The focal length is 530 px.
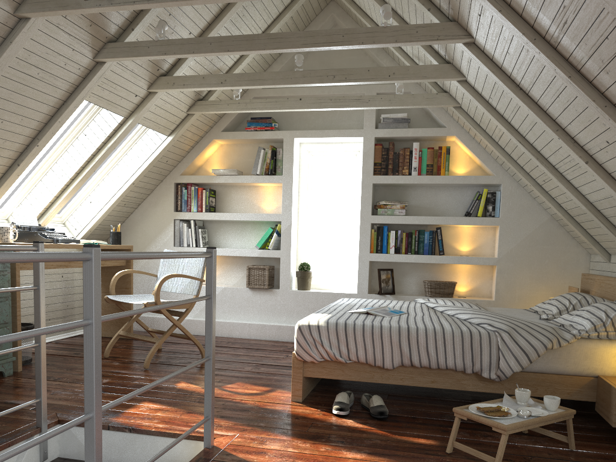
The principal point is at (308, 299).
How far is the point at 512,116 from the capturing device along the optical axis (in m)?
3.05

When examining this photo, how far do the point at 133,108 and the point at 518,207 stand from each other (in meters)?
3.01

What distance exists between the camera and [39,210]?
12.9 feet

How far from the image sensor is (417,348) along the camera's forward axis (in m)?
2.65

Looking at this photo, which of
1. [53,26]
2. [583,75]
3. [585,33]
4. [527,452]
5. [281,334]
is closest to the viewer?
[585,33]

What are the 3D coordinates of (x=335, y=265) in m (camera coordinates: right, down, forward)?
(0.26, -0.32, 4.97)

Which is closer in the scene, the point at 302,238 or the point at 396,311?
the point at 396,311

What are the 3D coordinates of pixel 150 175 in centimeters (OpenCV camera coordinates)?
(-139, -109, 465)

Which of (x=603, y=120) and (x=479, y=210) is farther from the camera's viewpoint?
(x=479, y=210)

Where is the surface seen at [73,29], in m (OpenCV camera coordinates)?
(-1.23, -1.42, 2.79)

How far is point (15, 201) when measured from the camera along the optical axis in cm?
392

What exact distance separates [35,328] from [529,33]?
236 centimetres

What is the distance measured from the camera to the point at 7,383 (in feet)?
10.0

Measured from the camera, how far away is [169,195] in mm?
4891

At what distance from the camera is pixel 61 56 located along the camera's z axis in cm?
288

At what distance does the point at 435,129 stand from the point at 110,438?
338cm

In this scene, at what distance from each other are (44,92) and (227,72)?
1.57 meters

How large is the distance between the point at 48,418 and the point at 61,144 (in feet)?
7.21

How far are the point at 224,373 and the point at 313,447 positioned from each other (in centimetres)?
138

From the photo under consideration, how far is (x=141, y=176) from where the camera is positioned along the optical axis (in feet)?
14.6

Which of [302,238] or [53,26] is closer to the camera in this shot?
[53,26]

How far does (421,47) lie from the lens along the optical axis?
3260 millimetres

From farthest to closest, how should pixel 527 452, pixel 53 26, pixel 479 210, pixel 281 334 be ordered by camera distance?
pixel 281 334 → pixel 479 210 → pixel 53 26 → pixel 527 452
